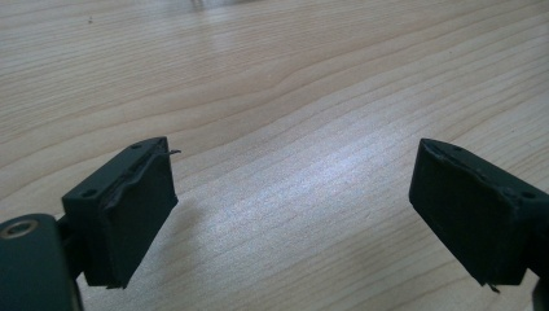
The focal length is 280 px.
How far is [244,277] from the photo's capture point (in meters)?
0.106

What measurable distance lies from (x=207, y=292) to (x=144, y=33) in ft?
0.480

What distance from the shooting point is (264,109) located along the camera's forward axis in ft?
0.476

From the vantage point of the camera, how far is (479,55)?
183mm

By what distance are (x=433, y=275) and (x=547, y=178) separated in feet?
0.282

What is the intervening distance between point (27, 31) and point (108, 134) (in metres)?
0.089

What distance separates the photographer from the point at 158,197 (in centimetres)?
8.6

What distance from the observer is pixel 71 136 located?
5.03 inches

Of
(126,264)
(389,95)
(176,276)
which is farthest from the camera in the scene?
(389,95)

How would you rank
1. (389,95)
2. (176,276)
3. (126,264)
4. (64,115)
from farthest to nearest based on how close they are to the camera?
(389,95) > (64,115) > (176,276) > (126,264)

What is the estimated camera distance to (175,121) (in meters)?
0.137

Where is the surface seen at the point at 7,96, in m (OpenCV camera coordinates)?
(-0.129, -0.029, 0.135)

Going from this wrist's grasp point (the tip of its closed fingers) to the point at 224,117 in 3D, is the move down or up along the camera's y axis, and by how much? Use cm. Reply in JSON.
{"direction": "up", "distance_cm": 2.1}

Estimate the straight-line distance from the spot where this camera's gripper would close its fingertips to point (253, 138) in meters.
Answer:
0.034

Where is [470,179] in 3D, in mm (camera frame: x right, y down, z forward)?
(50, 6, 72)

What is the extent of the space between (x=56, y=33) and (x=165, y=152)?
13.0 centimetres

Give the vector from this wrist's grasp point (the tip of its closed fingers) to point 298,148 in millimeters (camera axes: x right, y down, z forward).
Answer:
(2, -6, 24)

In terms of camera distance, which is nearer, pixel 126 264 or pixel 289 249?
pixel 126 264

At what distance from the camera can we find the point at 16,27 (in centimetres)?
15.7

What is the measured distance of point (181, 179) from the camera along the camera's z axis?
123 mm

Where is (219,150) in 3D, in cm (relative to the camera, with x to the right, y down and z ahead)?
(-2.6, -0.2, 13.1)

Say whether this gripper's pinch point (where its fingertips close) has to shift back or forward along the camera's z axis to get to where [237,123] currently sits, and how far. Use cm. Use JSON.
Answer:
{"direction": "forward", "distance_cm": 2.8}

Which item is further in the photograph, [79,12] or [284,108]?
[79,12]

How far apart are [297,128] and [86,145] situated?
98 millimetres

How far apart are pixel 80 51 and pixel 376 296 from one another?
18.9cm

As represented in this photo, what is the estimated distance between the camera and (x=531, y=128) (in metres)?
0.155

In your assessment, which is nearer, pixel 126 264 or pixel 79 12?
pixel 126 264
